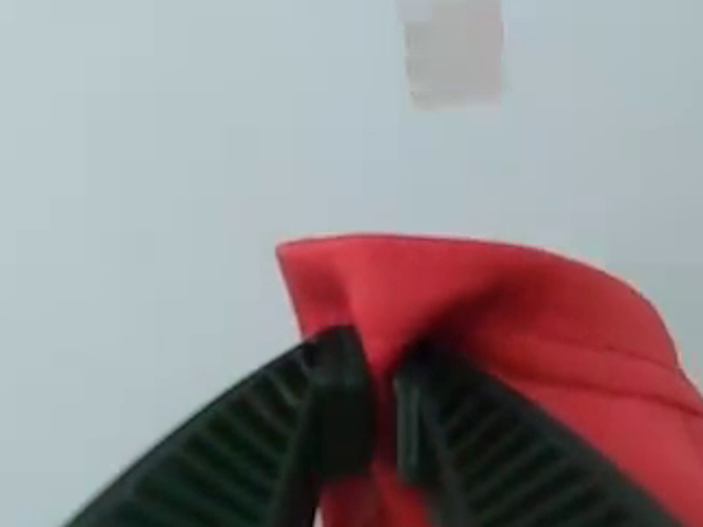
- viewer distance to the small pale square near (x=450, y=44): 0.573 meters.
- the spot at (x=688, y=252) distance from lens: 0.633 meters.
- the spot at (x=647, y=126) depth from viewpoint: 0.608 meters.
